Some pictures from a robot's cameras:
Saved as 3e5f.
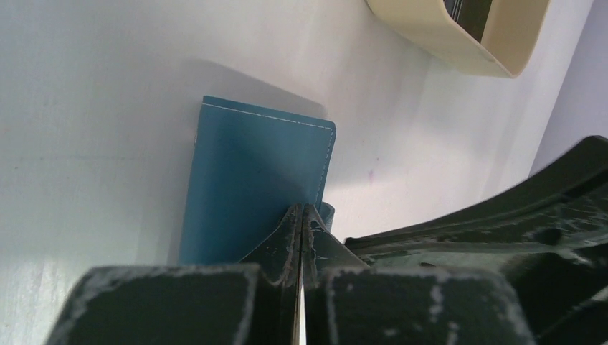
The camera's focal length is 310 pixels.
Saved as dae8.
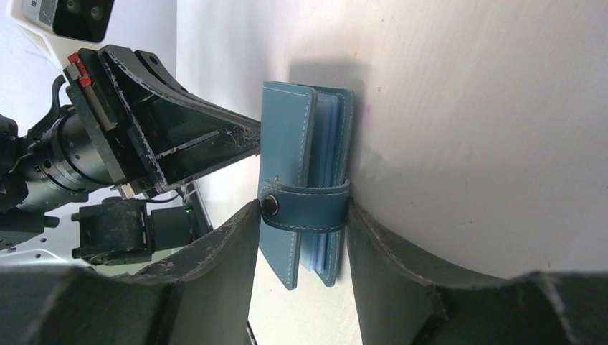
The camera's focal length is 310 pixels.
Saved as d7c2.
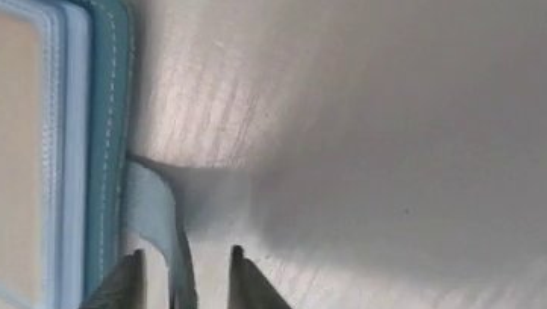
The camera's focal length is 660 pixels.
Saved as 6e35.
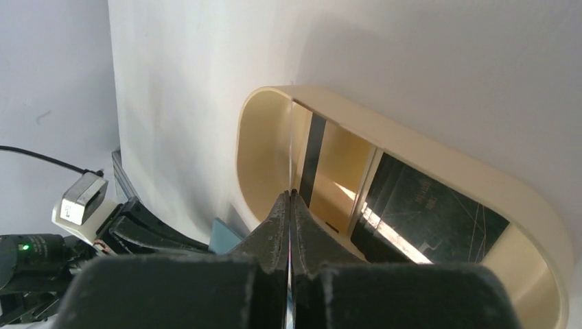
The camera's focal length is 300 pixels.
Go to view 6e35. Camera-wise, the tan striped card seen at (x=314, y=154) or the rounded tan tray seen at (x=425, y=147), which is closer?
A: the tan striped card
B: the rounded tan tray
B: the rounded tan tray
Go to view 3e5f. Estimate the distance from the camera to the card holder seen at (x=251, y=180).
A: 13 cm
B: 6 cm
A: 13 cm
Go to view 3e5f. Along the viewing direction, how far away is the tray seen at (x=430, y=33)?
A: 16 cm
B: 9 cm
A: 16 cm
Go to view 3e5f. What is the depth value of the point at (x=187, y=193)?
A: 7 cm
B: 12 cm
B: 12 cm
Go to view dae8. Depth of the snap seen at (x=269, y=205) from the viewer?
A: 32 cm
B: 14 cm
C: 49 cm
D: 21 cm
B: 14 cm
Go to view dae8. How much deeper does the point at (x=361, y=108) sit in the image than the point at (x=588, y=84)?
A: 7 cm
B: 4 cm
A: 7 cm
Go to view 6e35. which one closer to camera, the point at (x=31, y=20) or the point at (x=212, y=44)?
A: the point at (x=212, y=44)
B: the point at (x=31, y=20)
A: the point at (x=212, y=44)
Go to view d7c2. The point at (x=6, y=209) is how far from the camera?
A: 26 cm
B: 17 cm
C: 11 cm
B: 17 cm
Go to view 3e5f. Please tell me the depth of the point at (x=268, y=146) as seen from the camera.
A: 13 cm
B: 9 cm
A: 13 cm
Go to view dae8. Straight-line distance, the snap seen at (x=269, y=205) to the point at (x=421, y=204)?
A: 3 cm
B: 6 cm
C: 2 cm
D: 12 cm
B: 6 cm
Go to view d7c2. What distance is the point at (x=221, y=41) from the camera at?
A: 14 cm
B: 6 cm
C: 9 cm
A: 14 cm
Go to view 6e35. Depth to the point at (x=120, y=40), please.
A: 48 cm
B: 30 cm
A: 48 cm
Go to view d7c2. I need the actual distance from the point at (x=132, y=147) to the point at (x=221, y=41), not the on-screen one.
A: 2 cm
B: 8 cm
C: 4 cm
C: 4 cm
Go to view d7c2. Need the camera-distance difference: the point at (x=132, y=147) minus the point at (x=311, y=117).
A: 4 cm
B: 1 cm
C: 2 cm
C: 2 cm
